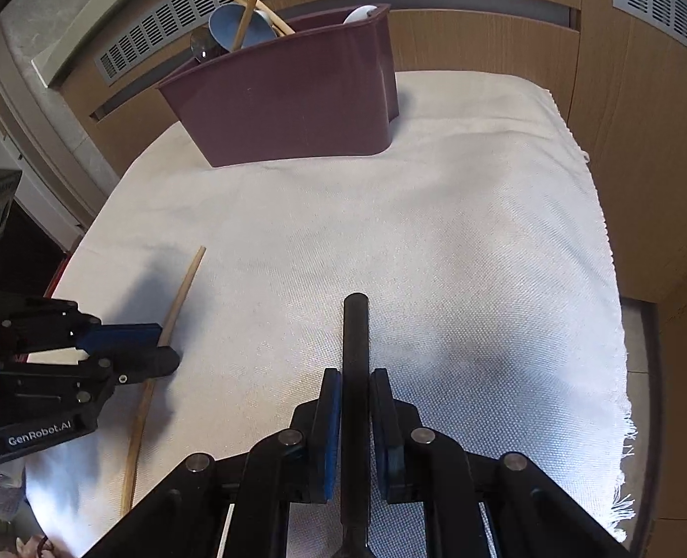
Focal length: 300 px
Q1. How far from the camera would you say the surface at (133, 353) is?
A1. 12.5cm

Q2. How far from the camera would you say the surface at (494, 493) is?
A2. 5.6cm

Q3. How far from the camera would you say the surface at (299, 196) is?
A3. 20.0cm

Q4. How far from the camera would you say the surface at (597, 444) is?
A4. 7.8cm

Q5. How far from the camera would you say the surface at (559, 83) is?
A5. 23.0cm

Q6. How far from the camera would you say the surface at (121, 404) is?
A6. 14.5cm

